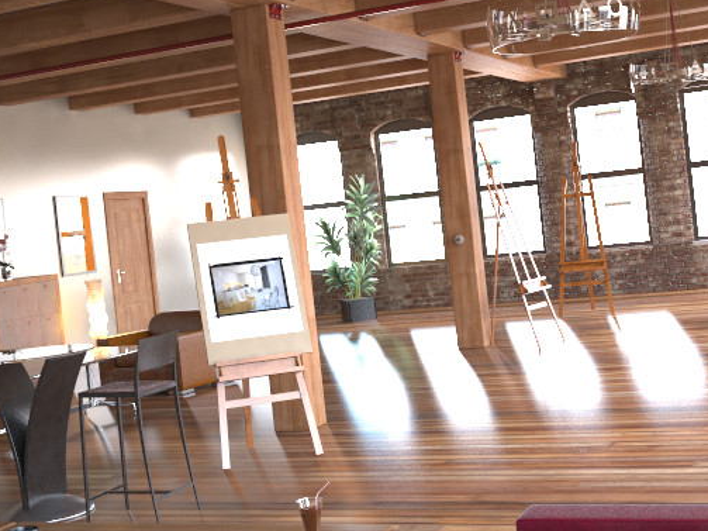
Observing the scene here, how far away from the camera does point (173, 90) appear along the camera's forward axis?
14209 mm

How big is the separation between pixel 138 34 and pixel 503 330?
231 inches

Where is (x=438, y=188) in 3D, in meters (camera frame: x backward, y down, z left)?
(-18.36, -1.14, -1.23)

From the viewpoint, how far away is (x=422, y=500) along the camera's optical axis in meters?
6.52

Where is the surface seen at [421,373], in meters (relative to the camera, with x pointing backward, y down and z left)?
(-11.48, 0.99, -0.61)

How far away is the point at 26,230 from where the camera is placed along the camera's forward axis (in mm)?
13840

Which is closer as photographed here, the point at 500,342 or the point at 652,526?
the point at 652,526

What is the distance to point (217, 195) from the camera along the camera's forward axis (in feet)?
59.2

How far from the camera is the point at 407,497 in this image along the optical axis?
662 cm

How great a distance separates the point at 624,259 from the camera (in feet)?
56.7

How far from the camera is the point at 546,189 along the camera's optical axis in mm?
17591

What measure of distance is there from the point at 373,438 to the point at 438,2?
10.7ft

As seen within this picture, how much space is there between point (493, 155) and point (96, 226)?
19.7ft

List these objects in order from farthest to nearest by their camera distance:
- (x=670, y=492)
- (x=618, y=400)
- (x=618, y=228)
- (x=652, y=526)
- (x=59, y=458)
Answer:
(x=618, y=228) > (x=618, y=400) > (x=59, y=458) > (x=670, y=492) > (x=652, y=526)

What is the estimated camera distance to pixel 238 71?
29.5ft

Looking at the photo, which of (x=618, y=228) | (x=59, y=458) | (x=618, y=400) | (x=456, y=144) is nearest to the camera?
(x=59, y=458)

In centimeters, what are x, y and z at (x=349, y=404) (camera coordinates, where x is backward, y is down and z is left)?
(-1004, 111, 4)

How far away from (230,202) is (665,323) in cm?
684

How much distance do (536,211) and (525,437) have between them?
1015 centimetres

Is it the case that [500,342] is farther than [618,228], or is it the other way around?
[618,228]

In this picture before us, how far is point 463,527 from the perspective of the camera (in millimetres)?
5909

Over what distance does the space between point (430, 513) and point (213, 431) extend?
345 cm

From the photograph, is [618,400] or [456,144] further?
[456,144]
